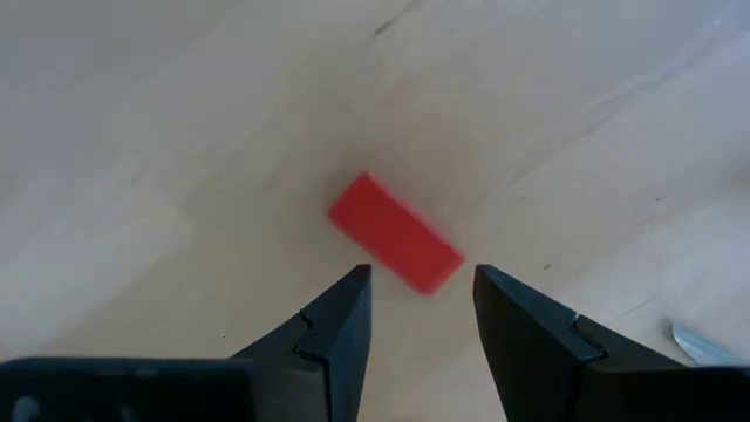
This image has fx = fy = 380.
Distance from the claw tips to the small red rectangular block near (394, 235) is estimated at 2cm.
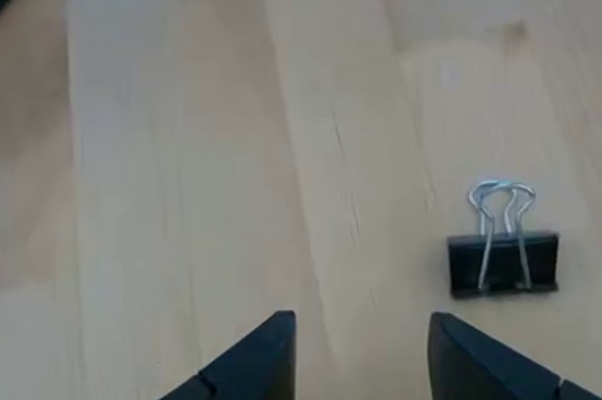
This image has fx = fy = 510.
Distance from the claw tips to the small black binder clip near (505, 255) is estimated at 8cm.
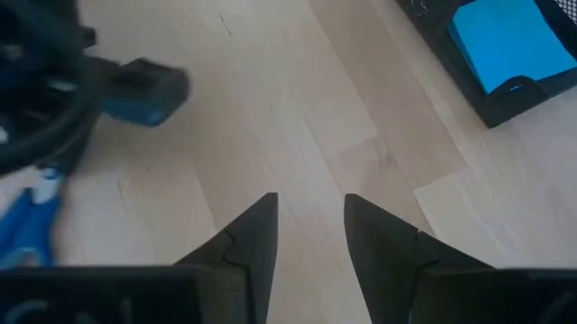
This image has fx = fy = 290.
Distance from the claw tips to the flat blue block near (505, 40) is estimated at 22cm.
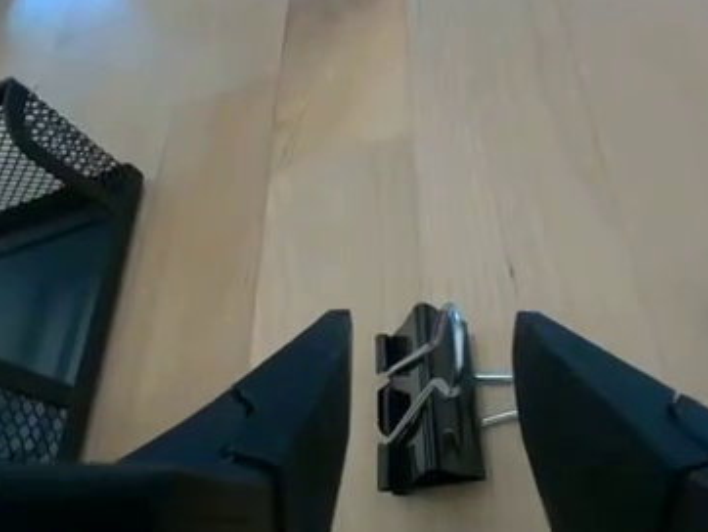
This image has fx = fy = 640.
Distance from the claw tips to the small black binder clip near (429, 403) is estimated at 2cm.
